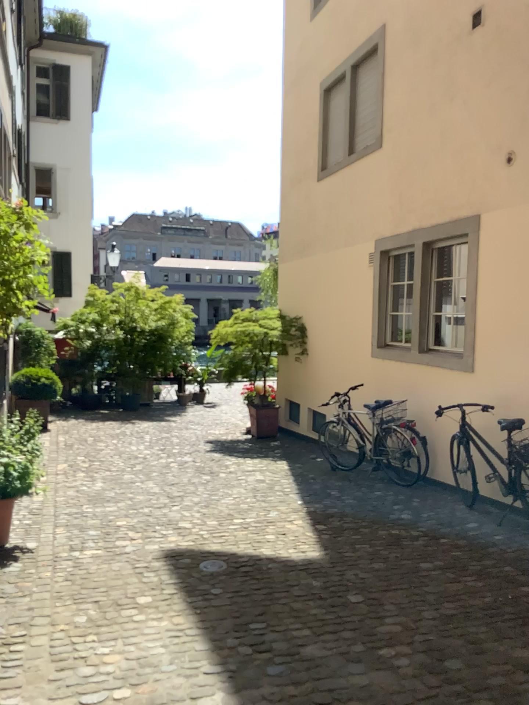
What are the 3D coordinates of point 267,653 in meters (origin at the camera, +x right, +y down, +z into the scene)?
(0.01, 1.43, 2.77)

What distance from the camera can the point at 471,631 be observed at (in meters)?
3.02

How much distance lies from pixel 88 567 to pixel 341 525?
206 centimetres

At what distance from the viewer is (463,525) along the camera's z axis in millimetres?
4984

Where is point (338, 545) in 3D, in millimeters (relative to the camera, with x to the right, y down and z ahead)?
(546, 1453, 4363)

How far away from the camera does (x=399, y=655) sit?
2770mm

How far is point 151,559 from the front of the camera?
13.2 ft

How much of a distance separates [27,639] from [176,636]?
0.73 metres

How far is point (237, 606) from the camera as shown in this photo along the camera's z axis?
10.7 feet

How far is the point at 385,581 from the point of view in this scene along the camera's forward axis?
3697 millimetres

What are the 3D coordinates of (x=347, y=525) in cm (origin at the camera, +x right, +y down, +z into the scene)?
(68, 146, 487)

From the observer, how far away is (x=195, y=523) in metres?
4.83

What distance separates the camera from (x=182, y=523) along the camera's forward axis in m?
4.83

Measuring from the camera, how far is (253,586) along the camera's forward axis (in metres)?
3.55
